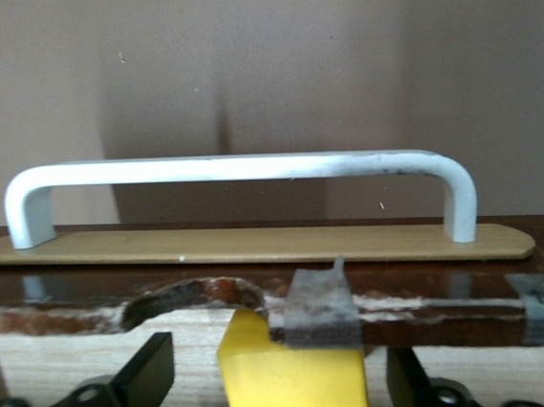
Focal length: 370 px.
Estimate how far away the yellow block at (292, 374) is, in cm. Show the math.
True size ≈ 5.2 cm
Edge pixels: (222, 374), (364, 374)
Size in the image = 364 − 222 = 142 px
Depth = focal length × true size ÷ size in the image = 370 × 5.2 ÷ 142 = 13.5 cm
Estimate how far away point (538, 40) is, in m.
0.238
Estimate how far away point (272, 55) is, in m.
0.254
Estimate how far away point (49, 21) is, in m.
0.258
